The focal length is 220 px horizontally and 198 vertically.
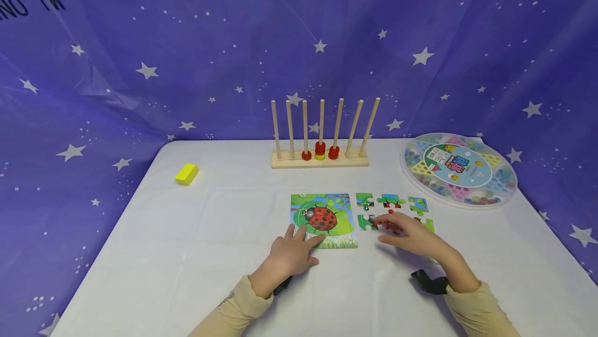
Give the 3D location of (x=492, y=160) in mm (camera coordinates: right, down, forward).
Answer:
(536, -27, 611)

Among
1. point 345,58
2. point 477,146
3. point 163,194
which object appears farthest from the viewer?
point 477,146

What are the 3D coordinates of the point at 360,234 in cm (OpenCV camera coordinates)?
(13.4, 16.4, 49.0)

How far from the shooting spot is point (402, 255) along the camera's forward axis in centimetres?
45.9

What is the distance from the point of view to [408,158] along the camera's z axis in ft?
2.057

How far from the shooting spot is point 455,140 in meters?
0.665

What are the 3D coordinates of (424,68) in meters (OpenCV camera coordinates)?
(0.301, -0.270, 0.531)

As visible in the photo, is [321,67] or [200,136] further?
[200,136]

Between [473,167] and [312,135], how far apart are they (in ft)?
1.501

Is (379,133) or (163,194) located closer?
(163,194)

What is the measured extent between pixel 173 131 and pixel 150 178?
17.9 centimetres

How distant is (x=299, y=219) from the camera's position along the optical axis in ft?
1.690

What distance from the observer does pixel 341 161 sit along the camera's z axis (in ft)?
2.048

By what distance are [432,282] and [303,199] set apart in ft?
1.011

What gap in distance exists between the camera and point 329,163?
0.620 m

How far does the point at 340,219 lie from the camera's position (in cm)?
51.5

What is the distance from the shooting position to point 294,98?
571mm

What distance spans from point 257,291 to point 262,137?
0.499m

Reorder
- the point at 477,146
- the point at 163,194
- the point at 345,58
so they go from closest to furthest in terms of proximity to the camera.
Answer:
1. the point at 345,58
2. the point at 163,194
3. the point at 477,146

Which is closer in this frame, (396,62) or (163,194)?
(396,62)

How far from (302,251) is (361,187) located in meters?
0.261

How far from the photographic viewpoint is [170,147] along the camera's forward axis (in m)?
0.692

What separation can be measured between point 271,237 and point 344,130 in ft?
1.346
